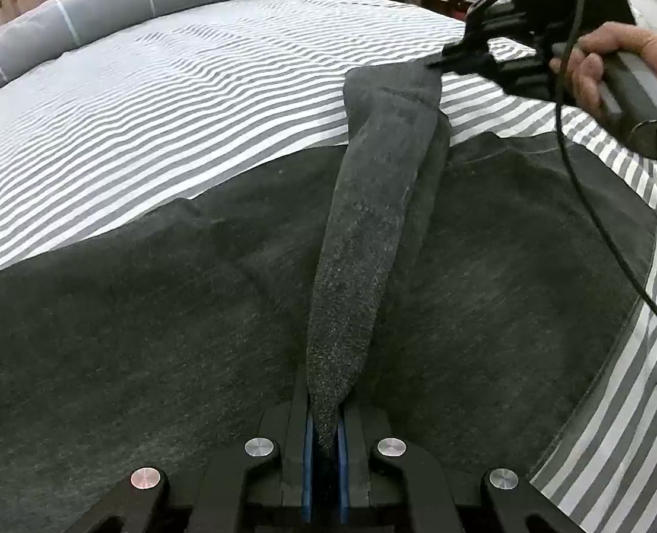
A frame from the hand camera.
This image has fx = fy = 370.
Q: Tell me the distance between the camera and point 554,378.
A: 140 millimetres
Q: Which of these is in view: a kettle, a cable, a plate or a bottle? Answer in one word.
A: Cable
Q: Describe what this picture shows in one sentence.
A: A black gripper holds up a fold of dark cloth lying on a striped bed, while a hand holding a black device with a cable is at the upper right.
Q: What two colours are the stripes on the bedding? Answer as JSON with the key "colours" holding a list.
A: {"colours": ["grey", "white"]}
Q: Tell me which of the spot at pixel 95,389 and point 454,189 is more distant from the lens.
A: Point 454,189
